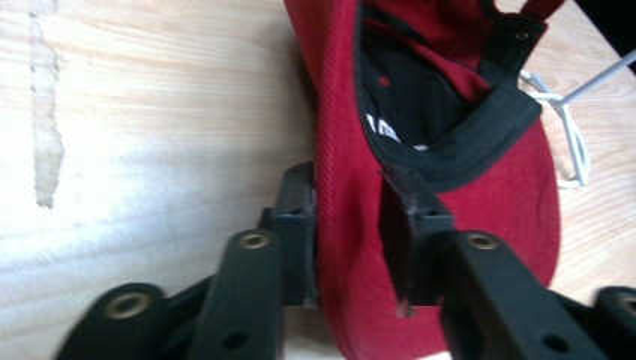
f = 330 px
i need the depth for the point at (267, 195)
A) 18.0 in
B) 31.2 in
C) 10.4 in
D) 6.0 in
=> D)
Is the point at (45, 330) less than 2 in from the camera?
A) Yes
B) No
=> B)
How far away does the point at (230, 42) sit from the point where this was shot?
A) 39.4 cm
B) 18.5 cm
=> B)
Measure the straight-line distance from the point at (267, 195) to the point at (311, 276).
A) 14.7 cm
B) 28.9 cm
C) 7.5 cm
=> C)
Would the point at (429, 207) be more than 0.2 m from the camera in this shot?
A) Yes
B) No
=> B)
